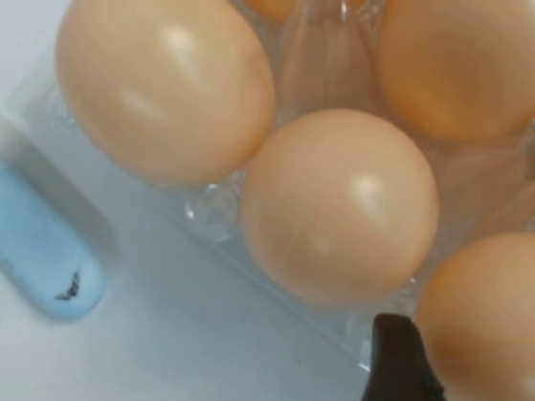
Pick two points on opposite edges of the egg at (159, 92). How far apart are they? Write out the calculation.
True span: about 4.6 cm
Edges: (63, 92), (274, 92)
Apparent span = 274 - 63 = 211 px
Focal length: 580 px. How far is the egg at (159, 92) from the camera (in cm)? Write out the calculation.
Distance from the camera = focal length * true span / apparent span = 580 * 4.6 / 211 = 12.6 cm
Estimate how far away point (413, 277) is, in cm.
13.6
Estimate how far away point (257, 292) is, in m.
0.178
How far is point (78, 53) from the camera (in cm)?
12.0
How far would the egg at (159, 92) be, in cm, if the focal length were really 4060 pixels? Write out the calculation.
Distance from the camera = focal length * true span / apparent span = 4060 * 4.6 / 211 = 88.5 cm
